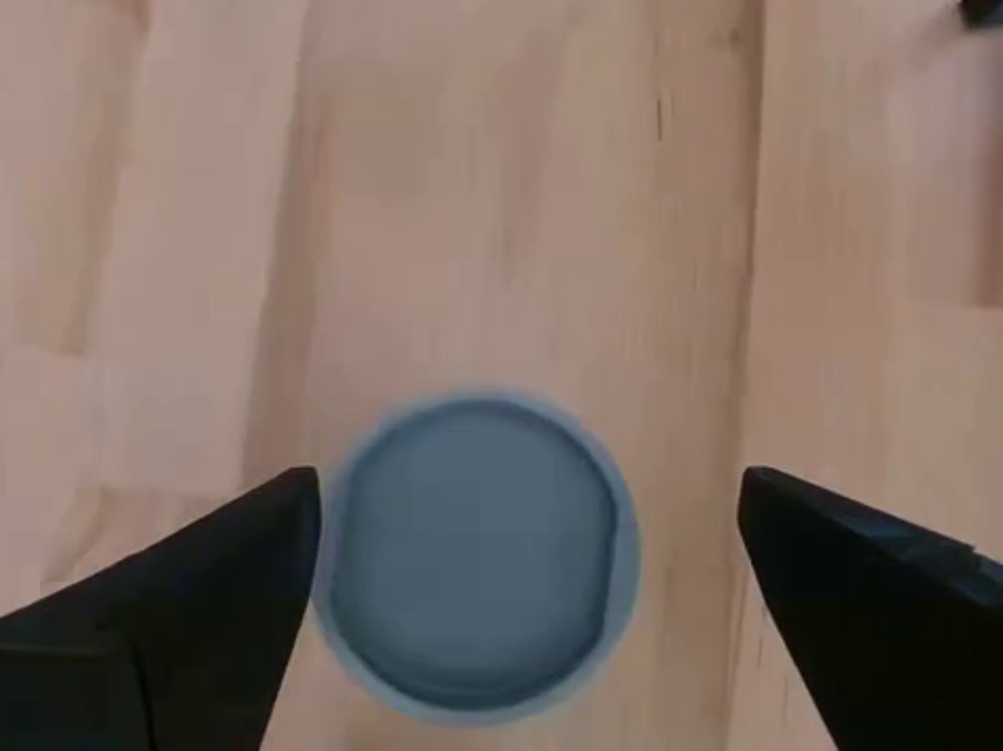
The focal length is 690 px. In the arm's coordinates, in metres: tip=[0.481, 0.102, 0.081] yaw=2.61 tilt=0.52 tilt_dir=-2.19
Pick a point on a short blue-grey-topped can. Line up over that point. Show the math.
Short blue-grey-topped can: pixel (477, 572)
Spot straight below the gripper: (517, 488)
Offset right in the image ≈ -0.008 m
Offset up in the image ≈ -0.016 m
Image right, in the arm's axes = (cos(yaw), sin(yaw)) = (cos(2.61), sin(2.61)) = (-0.862, 0.507)
Image up, in the arm's axes = (-sin(yaw), cos(yaw)) = (-0.507, -0.862)
Move = offset right × image right + offset up × image up = -0.008 × (-0.862, 0.507) + (-0.016) × (-0.507, -0.862) = (0.015, 0.010) m
New position = tip + move = (0.481, 0.102) + (0.015, 0.010) = (0.496, 0.112) m
Length of the move = √(0.015² + 0.010²) = 0.018 m
Lined up already (within 0.02 m)? 0.018 < 0.02, so yes
